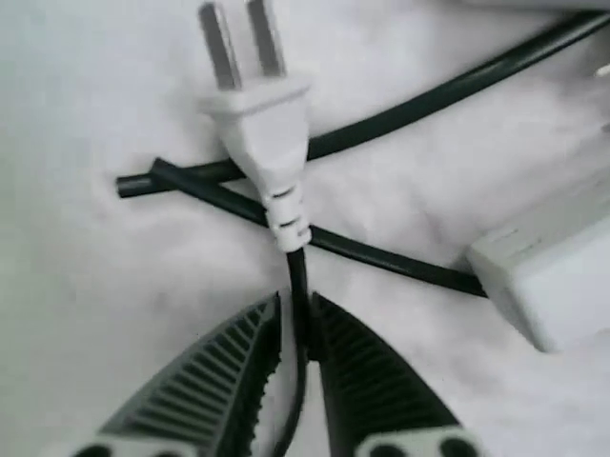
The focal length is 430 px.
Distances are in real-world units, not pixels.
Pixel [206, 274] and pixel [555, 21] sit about four inches from each other.
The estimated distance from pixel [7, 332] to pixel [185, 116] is three inches.
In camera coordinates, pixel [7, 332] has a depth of five inches.
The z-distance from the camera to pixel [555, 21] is four inches.
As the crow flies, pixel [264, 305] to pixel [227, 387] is one inch.
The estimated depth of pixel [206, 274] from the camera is five inches.
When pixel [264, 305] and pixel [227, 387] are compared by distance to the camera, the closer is pixel [227, 387].
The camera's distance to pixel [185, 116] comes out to four inches.
